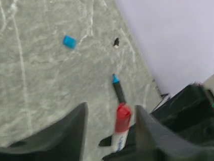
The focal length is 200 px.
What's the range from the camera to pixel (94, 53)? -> Looks like 0.581 m.
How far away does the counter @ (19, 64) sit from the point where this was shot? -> The depth is 0.433 m.
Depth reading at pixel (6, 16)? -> It's 0.440 m away.
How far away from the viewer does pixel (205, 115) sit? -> Close to 0.194 m.
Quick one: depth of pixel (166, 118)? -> About 0.207 m from the camera.
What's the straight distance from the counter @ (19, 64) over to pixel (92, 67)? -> roughly 0.193 m
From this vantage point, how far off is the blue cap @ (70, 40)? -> About 0.522 m from the camera.
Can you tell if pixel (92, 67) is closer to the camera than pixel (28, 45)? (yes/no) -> no
